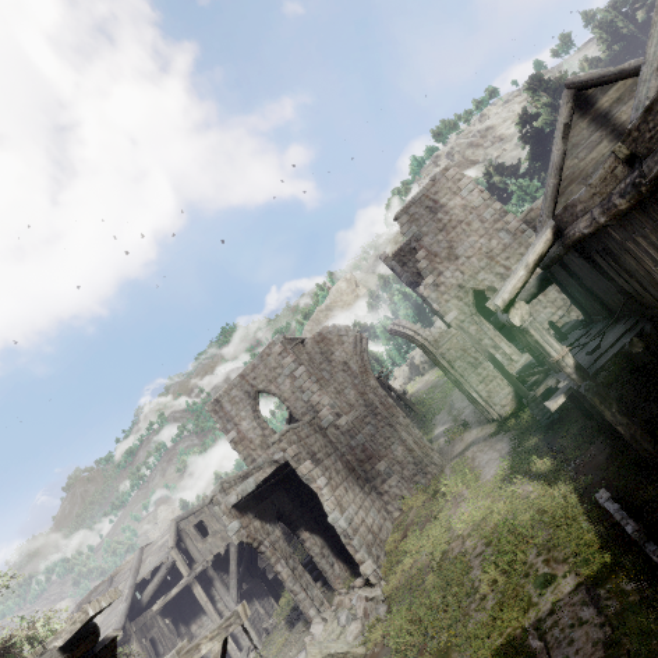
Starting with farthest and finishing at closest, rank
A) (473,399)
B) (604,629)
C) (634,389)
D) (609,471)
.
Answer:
(473,399)
(634,389)
(609,471)
(604,629)

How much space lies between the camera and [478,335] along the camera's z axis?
2217cm

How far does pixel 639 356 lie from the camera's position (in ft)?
44.2

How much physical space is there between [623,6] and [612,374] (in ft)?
219

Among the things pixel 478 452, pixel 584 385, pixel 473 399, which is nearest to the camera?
pixel 584 385

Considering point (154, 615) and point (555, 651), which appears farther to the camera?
point (154, 615)

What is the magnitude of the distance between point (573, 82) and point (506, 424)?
45.5 ft

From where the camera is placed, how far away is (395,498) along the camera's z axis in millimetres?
22488

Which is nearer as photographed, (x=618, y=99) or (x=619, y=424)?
(x=619, y=424)

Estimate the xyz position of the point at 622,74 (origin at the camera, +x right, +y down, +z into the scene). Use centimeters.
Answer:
(895, -779, 1301)

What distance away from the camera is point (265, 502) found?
21.0 meters

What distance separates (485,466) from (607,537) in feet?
27.4

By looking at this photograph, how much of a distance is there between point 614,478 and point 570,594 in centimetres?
339

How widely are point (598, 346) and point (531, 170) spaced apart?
61002 mm

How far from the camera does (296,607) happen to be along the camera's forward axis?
2603cm

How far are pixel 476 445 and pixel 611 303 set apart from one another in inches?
441

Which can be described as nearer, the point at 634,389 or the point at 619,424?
the point at 619,424

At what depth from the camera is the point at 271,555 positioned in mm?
18929

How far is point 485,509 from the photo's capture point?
15.1 m

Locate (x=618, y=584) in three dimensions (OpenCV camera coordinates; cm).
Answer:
(522, 457, 861)

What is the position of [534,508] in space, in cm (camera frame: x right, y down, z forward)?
(561, 482, 1278)

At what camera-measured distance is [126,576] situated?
26312 mm

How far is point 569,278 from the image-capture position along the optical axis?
12.7m
